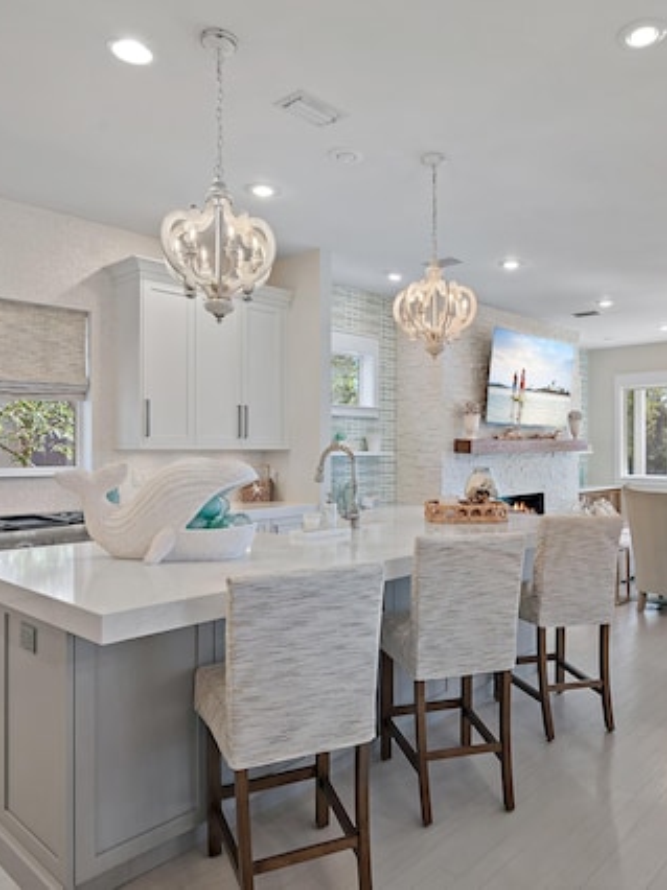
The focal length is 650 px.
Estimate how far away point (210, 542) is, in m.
2.250
